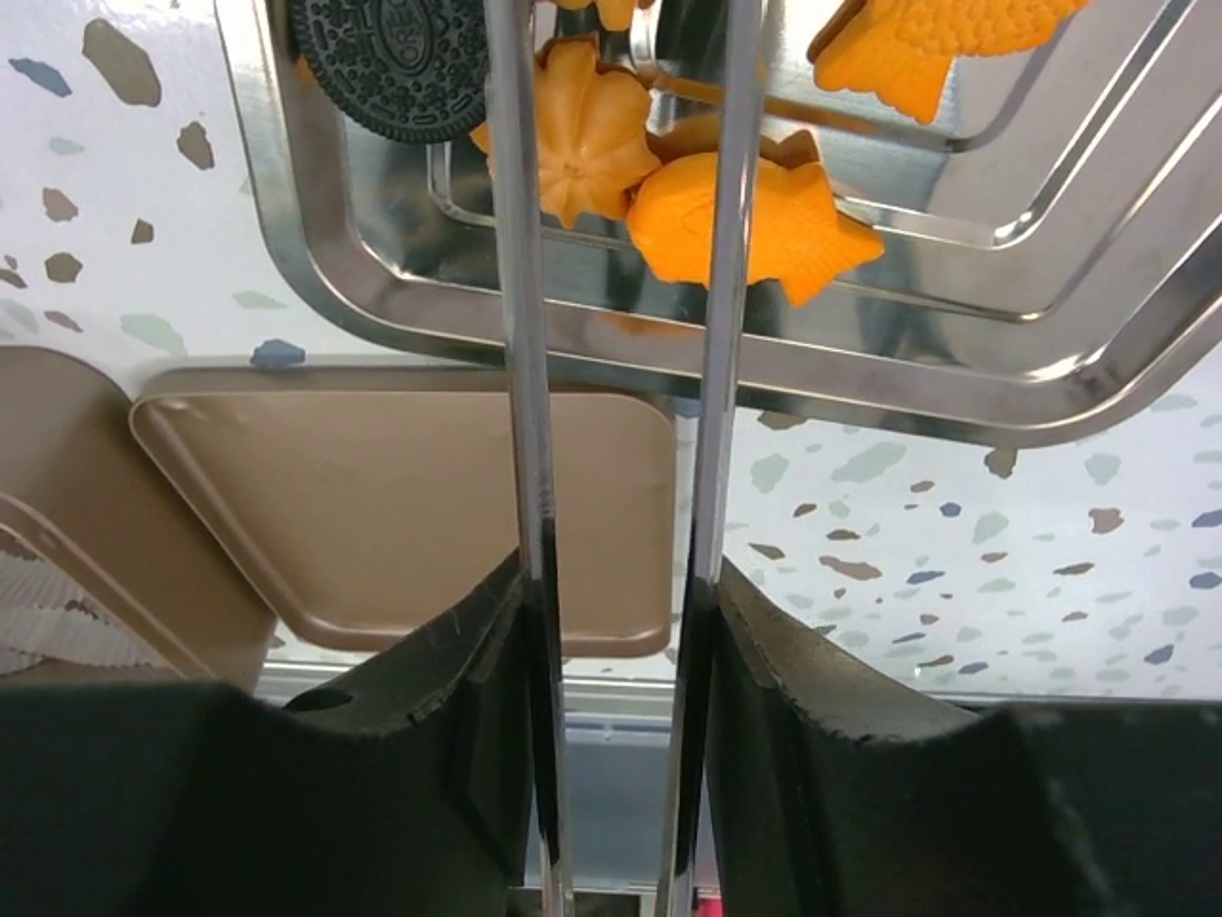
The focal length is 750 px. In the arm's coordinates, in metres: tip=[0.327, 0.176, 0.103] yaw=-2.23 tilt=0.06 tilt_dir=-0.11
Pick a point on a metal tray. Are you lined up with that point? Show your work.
Metal tray: pixel (1037, 300)
Spot straight below the gripper: (632, 287)
Error right in the image: about 0.115 m
Error up in the image: about -0.002 m
Image right, in the arm's axes = (cos(yaw), sin(yaw)) = (cos(-2.23), sin(-2.23)) = (-0.612, -0.790)
Image up, in the arm's axes = (-sin(yaw), cos(yaw)) = (0.790, -0.612)
Move = error right * image right + error up * image up = 0.115 * (-0.612, -0.790) + (-0.002) * (0.790, -0.612) = (-0.072, -0.090) m
Target = tip + move = (0.327, 0.176) + (-0.072, -0.090) = (0.255, 0.086) m
Distance to move = sqrt((-0.072)^2 + (-0.090)^2) = 0.115 m
Lined up (within 0.02 m)? 0.115 >= 0.02, so no
